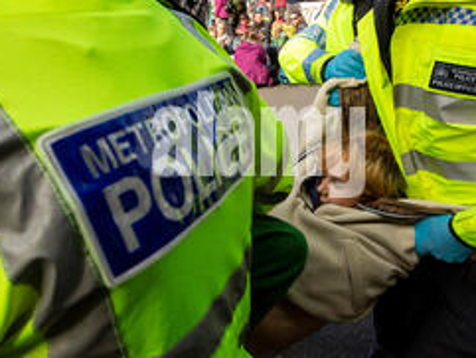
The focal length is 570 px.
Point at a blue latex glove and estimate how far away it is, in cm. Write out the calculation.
Position in the image: (441, 240)
Edges: (417, 224), (467, 260)
Span in pixels = √((467 − 417)² + (260 − 224)²) = 62 px
Physical span ≈ 12.4 cm
Depth = focal length × physical span / span in pixels = 570 × 12.4 / 62 = 114.0 cm
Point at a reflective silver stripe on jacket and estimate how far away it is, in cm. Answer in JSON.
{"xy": [28, 238], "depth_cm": 56.8}
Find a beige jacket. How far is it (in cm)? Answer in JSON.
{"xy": [392, 244], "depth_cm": 121.0}
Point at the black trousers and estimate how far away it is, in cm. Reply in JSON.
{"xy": [463, 353], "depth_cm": 112.3}
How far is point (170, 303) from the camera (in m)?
0.656
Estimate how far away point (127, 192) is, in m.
0.624
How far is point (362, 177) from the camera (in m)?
1.391
